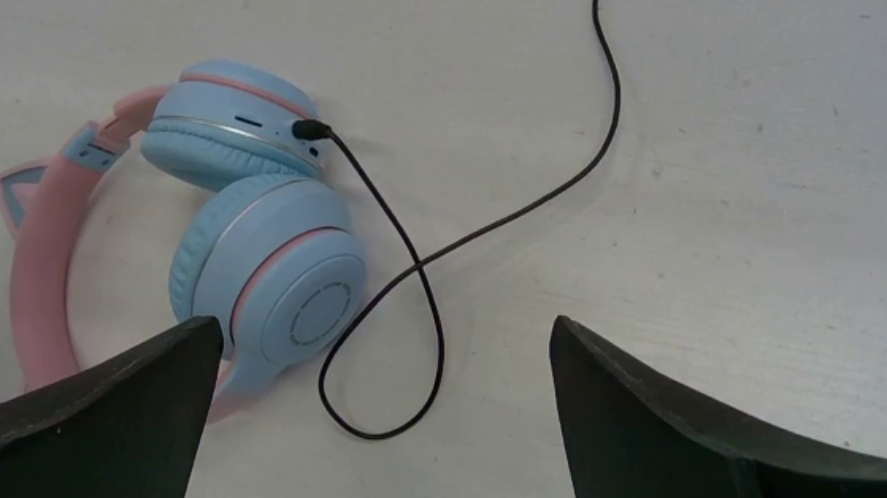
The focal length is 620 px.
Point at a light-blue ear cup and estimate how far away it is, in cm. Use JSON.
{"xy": [221, 126], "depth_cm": 25.8}
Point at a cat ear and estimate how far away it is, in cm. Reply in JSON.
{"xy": [16, 184], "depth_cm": 36.4}
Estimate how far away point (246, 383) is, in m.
0.265
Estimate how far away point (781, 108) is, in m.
0.274
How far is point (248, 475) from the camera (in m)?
0.299
